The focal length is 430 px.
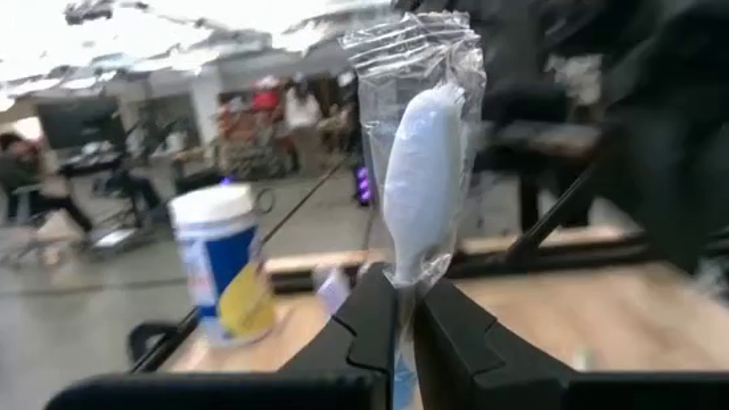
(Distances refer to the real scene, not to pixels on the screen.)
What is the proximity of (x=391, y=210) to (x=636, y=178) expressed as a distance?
0.173m

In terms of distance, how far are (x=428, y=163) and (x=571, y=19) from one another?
29.0 centimetres

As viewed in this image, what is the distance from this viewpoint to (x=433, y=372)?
7.7cm

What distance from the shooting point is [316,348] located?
2.59 inches

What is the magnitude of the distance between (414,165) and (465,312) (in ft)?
0.105

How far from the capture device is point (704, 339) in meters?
0.477

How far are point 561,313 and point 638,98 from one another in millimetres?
425

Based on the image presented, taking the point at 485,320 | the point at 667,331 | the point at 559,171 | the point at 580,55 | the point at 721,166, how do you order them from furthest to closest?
the point at 667,331 → the point at 580,55 → the point at 559,171 → the point at 721,166 → the point at 485,320

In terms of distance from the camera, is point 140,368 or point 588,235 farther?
point 588,235

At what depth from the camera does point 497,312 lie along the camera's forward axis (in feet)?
2.003

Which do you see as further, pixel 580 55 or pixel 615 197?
pixel 580 55

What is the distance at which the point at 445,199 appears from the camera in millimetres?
92

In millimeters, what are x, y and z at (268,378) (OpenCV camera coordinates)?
(-8, 14, 35)

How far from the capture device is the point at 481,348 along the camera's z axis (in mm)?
65

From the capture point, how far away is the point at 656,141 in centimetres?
20.9

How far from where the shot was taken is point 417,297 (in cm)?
9.1

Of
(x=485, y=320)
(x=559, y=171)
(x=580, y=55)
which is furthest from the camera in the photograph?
(x=580, y=55)

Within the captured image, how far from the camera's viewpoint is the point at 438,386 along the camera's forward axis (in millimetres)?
75

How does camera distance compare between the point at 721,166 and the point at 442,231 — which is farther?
the point at 721,166

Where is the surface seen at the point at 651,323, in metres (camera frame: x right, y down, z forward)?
(0.350, 0.144, 0.522)

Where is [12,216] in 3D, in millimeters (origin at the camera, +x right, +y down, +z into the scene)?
(-3136, 106, 3762)

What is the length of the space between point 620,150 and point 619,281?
50.7 cm
